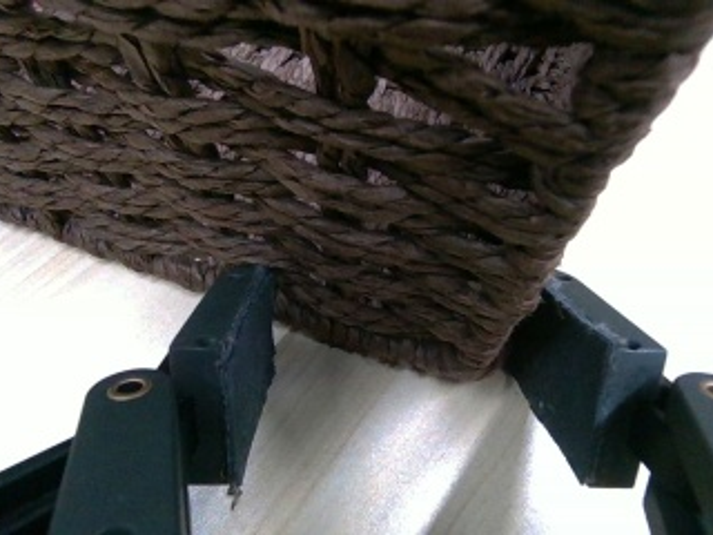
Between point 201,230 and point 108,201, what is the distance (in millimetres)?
20

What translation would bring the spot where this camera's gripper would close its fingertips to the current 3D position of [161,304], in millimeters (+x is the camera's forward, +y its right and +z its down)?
(5, -57, 3)

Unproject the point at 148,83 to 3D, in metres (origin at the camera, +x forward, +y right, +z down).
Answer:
(0.071, -0.031, -0.028)

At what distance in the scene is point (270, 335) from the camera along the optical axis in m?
0.088

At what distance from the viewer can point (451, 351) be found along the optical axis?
3.42 inches

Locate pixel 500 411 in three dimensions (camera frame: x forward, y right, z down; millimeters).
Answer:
(105, 31, 31)

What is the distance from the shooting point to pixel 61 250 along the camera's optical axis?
0.126 m

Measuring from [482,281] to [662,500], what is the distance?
0.118ft

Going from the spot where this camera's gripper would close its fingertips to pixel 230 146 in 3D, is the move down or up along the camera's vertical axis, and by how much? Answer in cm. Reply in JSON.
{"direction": "up", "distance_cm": 2.7}

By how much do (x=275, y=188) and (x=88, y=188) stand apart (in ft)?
0.117

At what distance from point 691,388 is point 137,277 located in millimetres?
116

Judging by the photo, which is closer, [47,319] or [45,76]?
[45,76]

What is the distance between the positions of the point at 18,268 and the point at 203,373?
0.298 ft

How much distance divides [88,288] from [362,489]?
83 millimetres

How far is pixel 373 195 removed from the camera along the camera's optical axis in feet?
0.218

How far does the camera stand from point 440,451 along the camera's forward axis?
0.329 feet

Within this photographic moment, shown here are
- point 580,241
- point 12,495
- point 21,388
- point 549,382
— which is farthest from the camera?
point 580,241

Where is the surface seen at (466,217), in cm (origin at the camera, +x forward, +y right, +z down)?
(6.3, 1.4, -0.7)

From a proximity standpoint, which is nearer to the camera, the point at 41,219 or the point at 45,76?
the point at 45,76

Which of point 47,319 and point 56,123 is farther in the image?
point 47,319

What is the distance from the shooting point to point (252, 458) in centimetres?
9.9

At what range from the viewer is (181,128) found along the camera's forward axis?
77 mm

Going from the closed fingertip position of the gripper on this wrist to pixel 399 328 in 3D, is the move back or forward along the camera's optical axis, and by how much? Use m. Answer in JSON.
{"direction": "back", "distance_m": 0.027}

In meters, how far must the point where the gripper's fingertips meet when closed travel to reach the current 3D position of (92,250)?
0.076

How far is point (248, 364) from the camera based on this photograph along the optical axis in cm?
7.4

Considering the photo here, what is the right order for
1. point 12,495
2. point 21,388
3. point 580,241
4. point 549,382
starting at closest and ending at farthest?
point 12,495, point 549,382, point 21,388, point 580,241

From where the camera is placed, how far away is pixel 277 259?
0.279 feet
